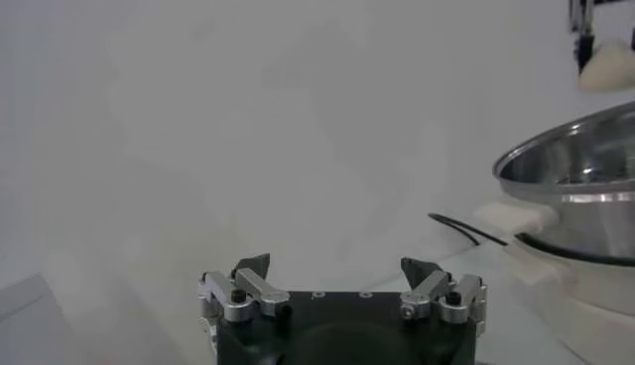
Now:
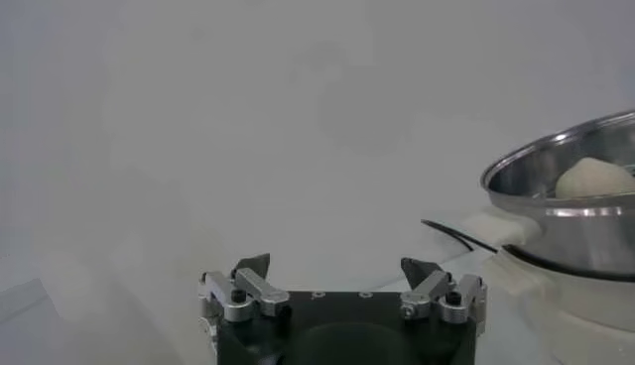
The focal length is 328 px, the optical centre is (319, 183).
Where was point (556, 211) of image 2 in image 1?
[572, 198]
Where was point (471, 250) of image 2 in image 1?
[478, 244]
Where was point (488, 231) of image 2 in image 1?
[502, 220]
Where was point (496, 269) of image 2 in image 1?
[509, 258]
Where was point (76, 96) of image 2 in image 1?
[82, 88]
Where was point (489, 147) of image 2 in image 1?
[497, 139]
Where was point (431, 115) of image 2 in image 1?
[438, 107]
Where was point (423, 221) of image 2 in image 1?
[429, 215]
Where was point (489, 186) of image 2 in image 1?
[501, 175]
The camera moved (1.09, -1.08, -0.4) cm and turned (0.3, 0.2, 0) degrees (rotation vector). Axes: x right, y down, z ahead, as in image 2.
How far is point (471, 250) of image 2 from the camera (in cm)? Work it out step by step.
In image 1: (478, 244)
Lens distortion: small
Without the rotation = (478, 244) rotated by (-0.3, -0.2, 0) degrees = (477, 246)
Disparity in x = 477 - 471 = 6 px, too small to triangulate
Depth by eye ≈ 69.2 cm
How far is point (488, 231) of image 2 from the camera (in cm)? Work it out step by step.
In image 1: (502, 220)
Lens distortion: small
Without the rotation = (502, 220) rotated by (-0.3, -0.2, 0) degrees = (501, 222)
Disparity in x = 501 - 488 = 13 px
Pixels from centre = 501 - 319 = 182 px
Depth = (focal length * move right - pixels from centre * move ahead) / disparity = (328 * 1.09 - 182 * (-0.4)) / 13 = (357.52 - (-72.8)) / 13 = 430.32 / 13 = 33.1 cm
